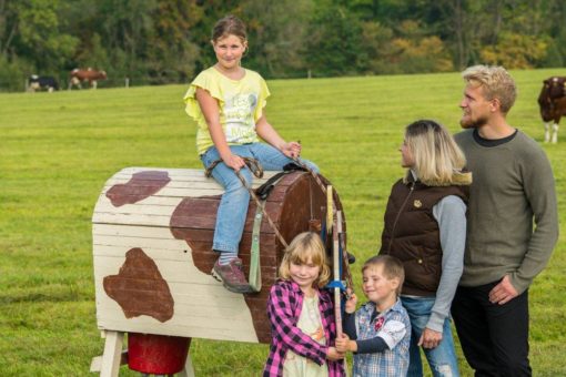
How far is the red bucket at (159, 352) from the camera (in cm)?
992.4
